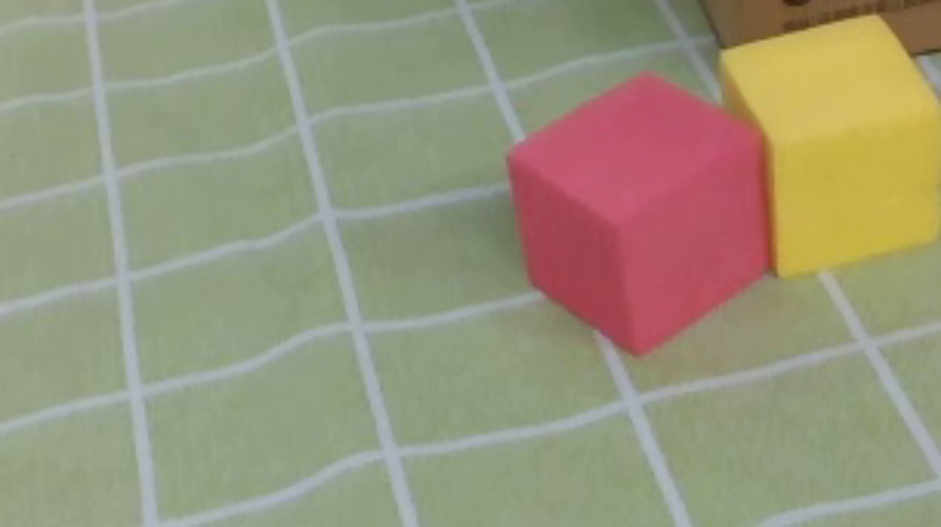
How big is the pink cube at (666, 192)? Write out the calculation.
Real span ~ 6.0 cm
Edges: (533, 281), (757, 132)
Apparent span = sqrt((757 - 533)**2 + (281 - 132)**2) = 269 px
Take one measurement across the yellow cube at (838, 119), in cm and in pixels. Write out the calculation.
Real span ~ 5.1 cm
Edges: (815, 27), (872, 255)
Apparent span = sqrt((872 - 815)**2 + (255 - 27)**2) = 235 px
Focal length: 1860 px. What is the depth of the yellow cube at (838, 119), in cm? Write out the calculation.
Distance = focal length * real span / apparent span = 1860 * 5.1 / 235 = 40.4 cm
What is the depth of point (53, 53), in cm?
52.5
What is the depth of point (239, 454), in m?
0.388
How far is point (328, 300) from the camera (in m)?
0.423
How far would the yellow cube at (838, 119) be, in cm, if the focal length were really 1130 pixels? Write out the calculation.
Distance = focal length * real span / apparent span = 1130 * 5.1 / 235 = 24.5 cm
